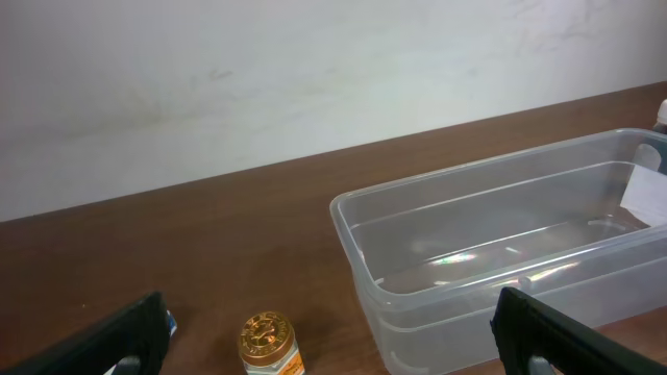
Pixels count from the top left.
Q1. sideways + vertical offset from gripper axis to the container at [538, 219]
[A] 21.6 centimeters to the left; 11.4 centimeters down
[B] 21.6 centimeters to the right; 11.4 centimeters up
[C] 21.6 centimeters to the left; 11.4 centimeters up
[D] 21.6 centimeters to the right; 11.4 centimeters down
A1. D

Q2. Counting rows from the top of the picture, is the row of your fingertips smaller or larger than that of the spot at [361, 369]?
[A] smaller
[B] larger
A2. A

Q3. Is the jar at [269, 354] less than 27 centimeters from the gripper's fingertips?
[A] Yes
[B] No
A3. A

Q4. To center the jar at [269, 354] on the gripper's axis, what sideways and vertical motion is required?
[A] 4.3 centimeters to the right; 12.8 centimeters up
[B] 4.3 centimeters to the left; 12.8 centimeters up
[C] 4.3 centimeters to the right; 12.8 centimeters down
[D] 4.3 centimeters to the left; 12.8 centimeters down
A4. D

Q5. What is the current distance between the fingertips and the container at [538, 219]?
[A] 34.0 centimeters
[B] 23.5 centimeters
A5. A

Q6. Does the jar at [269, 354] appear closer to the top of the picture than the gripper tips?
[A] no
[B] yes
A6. A

